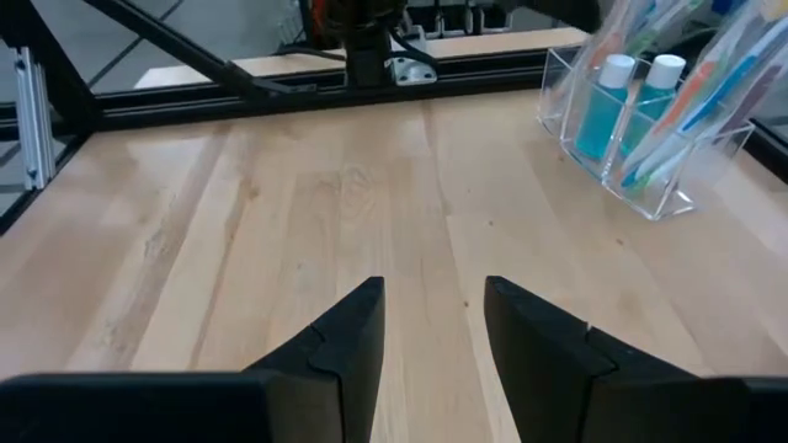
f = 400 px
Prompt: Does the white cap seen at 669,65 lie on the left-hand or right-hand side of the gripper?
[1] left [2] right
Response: [2]

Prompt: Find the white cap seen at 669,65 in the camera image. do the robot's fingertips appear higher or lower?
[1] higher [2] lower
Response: [2]

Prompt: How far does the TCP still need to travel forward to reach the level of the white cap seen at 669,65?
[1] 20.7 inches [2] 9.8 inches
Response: [2]

